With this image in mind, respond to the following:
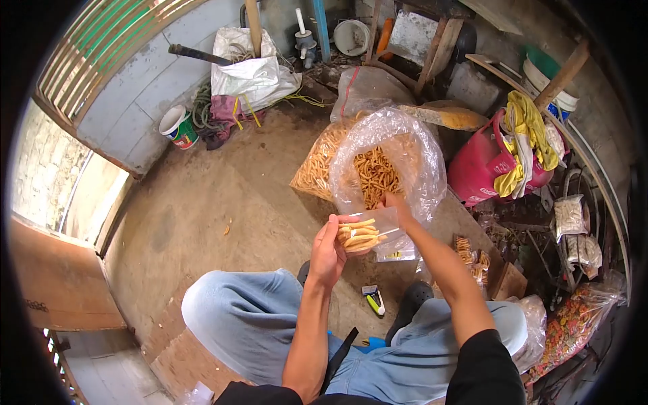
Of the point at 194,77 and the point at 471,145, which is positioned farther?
the point at 194,77

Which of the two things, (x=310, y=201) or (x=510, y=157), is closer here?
(x=510, y=157)

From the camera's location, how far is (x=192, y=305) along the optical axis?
0.230 m

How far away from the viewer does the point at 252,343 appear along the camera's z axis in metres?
0.262

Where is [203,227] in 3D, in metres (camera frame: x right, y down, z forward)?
(-0.542, 0.075, 0.792)

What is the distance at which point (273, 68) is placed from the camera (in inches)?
29.04

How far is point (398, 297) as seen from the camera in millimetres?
669

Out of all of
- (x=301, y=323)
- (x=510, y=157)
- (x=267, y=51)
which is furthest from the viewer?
(x=267, y=51)

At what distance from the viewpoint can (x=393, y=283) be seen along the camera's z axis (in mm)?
681

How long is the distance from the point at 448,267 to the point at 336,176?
13.56 inches

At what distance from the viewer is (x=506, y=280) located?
56.1cm

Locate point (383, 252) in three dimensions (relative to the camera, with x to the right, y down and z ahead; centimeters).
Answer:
(16.4, 12.1, 57.8)

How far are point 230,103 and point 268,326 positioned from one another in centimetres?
86.9

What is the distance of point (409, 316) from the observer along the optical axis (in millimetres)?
580

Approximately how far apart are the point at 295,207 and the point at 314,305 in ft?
1.591

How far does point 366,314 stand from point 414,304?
6.95 inches

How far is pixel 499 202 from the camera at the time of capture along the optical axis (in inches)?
30.17

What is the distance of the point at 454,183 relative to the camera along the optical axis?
711mm

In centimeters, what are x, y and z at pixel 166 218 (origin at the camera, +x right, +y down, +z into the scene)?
(-79.9, 3.8, 80.6)

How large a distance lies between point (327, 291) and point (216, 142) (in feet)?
2.922

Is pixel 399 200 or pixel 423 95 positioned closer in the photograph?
pixel 399 200

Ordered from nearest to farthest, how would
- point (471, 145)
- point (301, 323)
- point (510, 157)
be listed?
1. point (301, 323)
2. point (510, 157)
3. point (471, 145)

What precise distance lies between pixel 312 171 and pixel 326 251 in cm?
37.6
